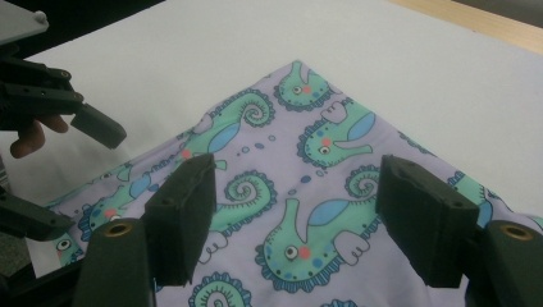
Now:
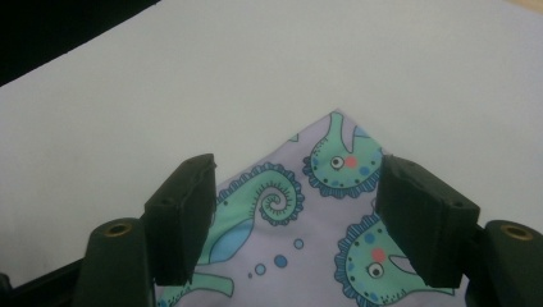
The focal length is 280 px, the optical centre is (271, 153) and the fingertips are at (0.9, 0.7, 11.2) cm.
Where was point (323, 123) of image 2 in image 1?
[287, 67]
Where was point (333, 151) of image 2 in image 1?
[294, 83]
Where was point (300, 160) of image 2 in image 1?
[271, 88]
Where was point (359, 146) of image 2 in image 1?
[312, 80]
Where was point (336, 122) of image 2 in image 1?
[296, 67]
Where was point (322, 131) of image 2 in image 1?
[286, 71]
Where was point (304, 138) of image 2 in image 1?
[274, 75]
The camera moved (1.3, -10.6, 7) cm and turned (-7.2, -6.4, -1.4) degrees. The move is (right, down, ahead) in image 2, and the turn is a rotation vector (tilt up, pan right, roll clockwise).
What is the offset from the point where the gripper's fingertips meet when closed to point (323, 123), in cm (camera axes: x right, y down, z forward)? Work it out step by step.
Same point in image 1: (287, 67)
Lens distortion: small
With the camera's turn undone = (287, 67) rotated by (7.2, 6.4, 1.4) degrees = (323, 26)
Parallax in y = 26 - 123 = -97 px
Pixels from centre = 26 - 153 = -127 px
Depth = (focal length × move down - pixels from centre × move ahead) / parallax = (280 × (-10.6) - (-127) × 7) / (-97) = (-2968 - (-889)) / (-97) = -2079 / (-97) = 21.4 cm
Right of the camera = (x - centre x) × depth / focal length = (323 - 271) × 21.4 / 280 = 4.0 cm
Down from the camera = (y - centre y) × depth / focal length = (123 - 153) × 21.4 / 280 = -2.3 cm
Offset = (right, down, depth) - fingertips = (4.0, -2.3, 21.4) - (0.9, 0.7, 11.2) = (3.1, -3.0, 10.2) cm
Between the fingers? no
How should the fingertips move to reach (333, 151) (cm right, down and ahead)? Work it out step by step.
Same point in image 1: (294, 83)
Lens distortion: small
With the camera's turn undone = (294, 83) rotated by (7.2, 6.4, 1.4) degrees = (330, 44)
Parallax in y = 44 - 151 = -107 px
Pixels from centre = 44 - 153 = -109 px
Depth = (focal length × move down - pixels from centre × move ahead) / parallax = (280 × (-10.6) - (-109) × 7) / (-107) = (-2968 - (-763)) / (-107) = -2205 / (-107) = 20.6 cm
Right of the camera = (x - centre x) × depth / focal length = (333 - 271) × 20.6 / 280 = 4.6 cm
Down from the camera = (y - centre y) × depth / focal length = (151 - 153) × 20.6 / 280 = -0.1 cm
Offset = (right, down, depth) - fingertips = (4.6, -0.1, 20.6) - (0.9, 0.7, 11.2) = (3.7, -0.8, 9.4) cm
Between the fingers? no
